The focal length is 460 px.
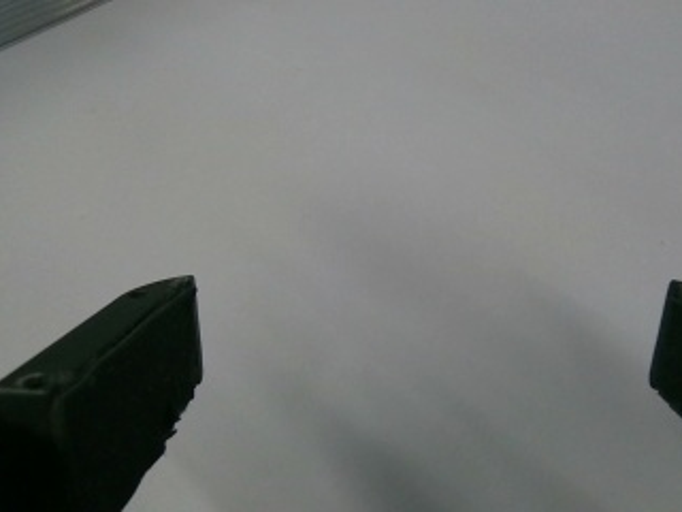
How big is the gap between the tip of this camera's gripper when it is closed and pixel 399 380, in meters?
0.043

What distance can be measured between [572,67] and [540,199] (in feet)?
0.302

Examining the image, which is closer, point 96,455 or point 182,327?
point 96,455

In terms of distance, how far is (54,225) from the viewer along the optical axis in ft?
0.651

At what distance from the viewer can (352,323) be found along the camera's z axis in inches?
6.05

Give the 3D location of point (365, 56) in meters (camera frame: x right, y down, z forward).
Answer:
(0.013, -0.105, 0.244)

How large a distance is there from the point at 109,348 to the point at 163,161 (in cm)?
16.3

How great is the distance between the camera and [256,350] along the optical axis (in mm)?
153

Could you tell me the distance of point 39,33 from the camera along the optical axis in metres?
0.298

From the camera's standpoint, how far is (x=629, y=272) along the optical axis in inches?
5.92

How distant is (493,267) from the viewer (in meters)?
0.158

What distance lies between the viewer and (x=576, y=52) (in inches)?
8.89

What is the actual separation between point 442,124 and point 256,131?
85 mm

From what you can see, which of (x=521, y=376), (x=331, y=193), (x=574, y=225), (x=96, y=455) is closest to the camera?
(x=96, y=455)

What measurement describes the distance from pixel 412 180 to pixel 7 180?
181 millimetres

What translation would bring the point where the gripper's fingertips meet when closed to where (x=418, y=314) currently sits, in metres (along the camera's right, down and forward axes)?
(0.008, 0.013, 0.041)

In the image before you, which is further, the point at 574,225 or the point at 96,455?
the point at 574,225

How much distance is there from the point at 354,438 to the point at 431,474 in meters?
0.023

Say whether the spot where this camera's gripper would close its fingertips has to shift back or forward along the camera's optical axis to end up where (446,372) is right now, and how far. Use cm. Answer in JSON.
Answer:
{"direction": "forward", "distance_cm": 2.8}

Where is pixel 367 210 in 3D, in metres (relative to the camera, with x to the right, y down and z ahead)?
(0.011, -0.018, 0.182)

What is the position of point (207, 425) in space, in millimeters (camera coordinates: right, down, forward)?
(-39, 50, 140)

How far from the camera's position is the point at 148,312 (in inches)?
3.02

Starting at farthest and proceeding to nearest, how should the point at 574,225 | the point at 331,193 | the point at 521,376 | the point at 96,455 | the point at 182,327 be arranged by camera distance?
1. the point at 331,193
2. the point at 574,225
3. the point at 521,376
4. the point at 182,327
5. the point at 96,455

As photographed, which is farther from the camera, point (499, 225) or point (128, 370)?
point (499, 225)

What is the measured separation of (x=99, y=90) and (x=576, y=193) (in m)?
0.240

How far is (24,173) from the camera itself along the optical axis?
0.220 metres

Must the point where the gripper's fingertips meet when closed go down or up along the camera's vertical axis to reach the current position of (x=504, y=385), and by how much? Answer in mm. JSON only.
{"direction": "down", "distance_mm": 32}
